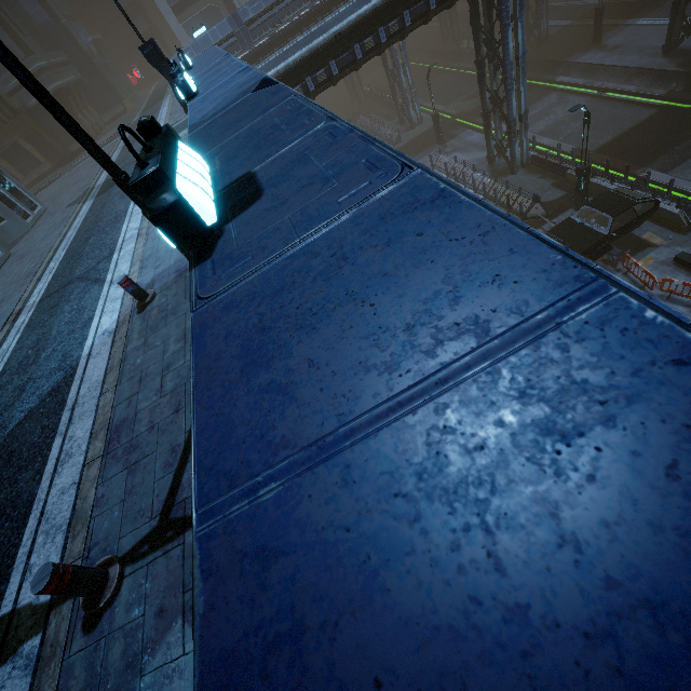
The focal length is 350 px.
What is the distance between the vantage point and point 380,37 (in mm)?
16219

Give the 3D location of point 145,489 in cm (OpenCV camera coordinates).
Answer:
(-223, 161, 386)

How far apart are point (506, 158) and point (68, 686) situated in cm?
2884

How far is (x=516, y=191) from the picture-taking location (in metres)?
22.5

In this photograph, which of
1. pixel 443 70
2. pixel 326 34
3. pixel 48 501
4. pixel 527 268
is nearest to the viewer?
pixel 527 268

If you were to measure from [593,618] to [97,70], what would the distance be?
54451 mm

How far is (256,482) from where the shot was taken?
2.94 feet

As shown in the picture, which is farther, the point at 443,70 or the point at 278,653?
the point at 443,70

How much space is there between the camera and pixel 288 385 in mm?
1048

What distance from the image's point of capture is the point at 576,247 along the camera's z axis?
15.9 m

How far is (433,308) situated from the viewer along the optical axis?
0.99 m

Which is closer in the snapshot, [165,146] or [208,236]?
[208,236]

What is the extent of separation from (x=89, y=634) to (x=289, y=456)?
3.85 m

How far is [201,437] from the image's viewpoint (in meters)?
1.08

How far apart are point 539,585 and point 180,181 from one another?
86.3 inches

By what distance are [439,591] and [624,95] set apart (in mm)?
36479

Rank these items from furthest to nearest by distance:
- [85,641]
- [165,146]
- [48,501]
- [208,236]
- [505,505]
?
[48,501] → [85,641] → [165,146] → [208,236] → [505,505]

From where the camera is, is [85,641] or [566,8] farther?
[566,8]

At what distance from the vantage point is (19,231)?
1825 centimetres

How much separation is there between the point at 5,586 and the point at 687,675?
19.4ft

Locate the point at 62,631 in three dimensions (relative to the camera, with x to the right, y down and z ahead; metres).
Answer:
(-2.64, 2.66, 3.21)

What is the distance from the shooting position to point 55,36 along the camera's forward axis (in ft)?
112

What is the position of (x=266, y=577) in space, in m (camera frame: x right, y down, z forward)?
(-0.17, 0.50, 0.75)
